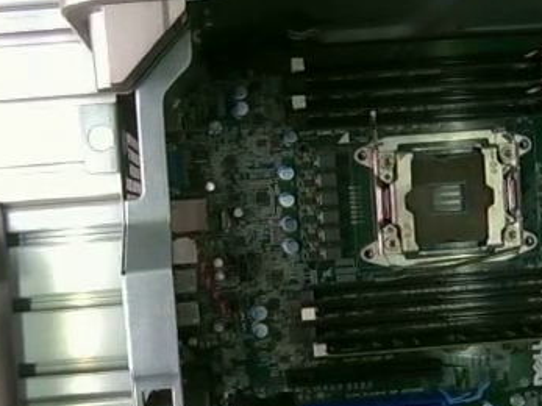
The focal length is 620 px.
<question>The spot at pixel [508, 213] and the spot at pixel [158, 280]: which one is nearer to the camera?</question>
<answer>In the comparison between the spot at pixel [508, 213] and the spot at pixel [158, 280], the closer to the camera is the spot at pixel [158, 280].</answer>
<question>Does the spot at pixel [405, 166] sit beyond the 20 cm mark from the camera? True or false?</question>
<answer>true</answer>
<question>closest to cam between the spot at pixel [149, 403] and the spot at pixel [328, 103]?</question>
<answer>Comparing how far the spot at pixel [149, 403] and the spot at pixel [328, 103] are from the camera, the nearer is the spot at pixel [149, 403].</answer>
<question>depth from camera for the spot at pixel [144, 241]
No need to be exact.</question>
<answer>The spot at pixel [144, 241] lies at roughly 21 cm from the camera.</answer>
